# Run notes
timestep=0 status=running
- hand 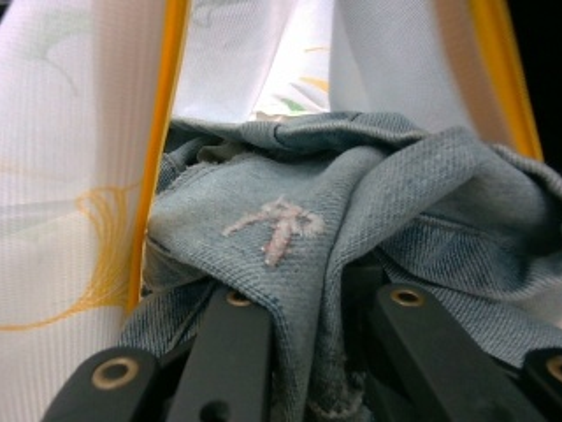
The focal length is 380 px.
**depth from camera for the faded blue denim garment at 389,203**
approx. 7.8 cm

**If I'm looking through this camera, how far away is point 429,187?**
approx. 7.8 cm

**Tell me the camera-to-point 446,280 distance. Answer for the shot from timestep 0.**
approx. 9.0 cm

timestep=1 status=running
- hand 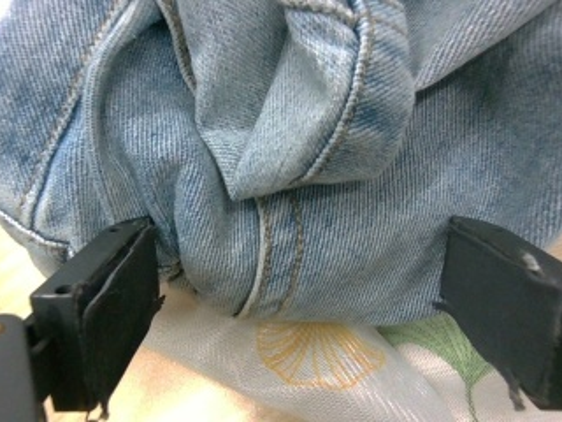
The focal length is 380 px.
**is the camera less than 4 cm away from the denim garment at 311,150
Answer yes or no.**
no

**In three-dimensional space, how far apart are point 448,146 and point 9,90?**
approx. 10.2 cm

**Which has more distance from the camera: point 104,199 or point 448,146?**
point 448,146

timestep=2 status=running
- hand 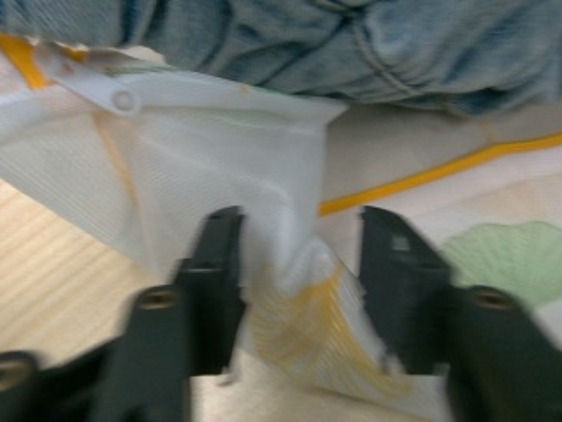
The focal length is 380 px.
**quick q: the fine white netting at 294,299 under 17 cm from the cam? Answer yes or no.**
yes

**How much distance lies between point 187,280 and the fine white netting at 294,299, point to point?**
approx. 3.4 cm

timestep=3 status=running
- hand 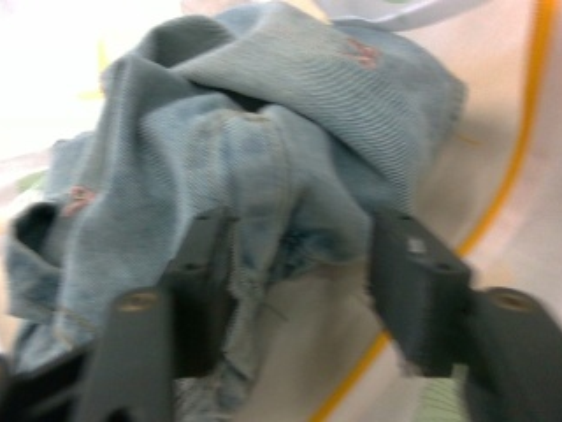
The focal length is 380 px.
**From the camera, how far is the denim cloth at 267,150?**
approx. 10.0 cm

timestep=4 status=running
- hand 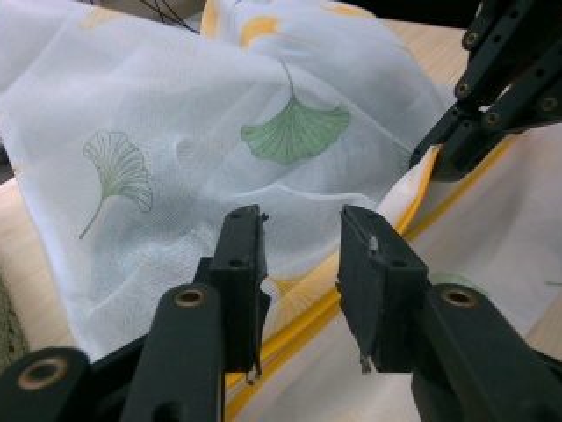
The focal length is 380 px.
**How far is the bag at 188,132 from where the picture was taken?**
approx. 19.0 cm

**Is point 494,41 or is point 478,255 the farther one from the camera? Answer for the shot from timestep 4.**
point 478,255

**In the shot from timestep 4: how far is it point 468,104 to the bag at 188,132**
approx. 14.0 cm

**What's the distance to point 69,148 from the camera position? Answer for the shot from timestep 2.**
approx. 9.1 cm

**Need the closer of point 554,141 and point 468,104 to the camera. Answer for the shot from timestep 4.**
point 468,104

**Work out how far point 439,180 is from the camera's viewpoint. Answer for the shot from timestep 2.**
approx. 14.1 cm

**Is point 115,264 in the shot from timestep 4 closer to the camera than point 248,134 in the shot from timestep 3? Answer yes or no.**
no

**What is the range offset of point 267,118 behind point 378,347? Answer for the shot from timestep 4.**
approx. 11.8 cm

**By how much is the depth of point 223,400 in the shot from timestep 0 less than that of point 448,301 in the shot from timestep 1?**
4.2 cm

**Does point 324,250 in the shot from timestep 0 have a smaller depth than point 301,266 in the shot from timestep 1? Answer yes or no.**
yes

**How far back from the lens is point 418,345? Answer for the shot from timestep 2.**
approx. 7.0 cm

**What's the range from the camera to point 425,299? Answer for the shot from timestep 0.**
approx. 7.1 cm

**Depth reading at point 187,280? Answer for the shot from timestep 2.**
approx. 7.2 cm

